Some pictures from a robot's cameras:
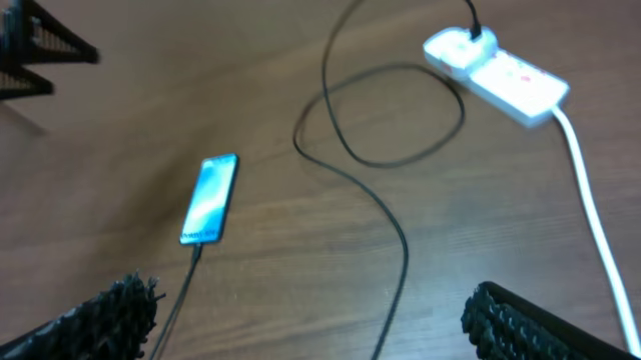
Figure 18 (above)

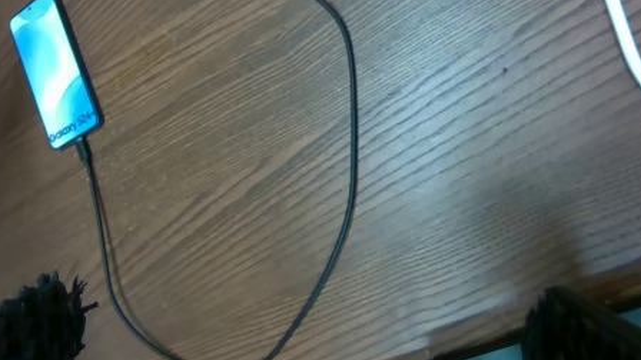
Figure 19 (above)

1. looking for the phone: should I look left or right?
left
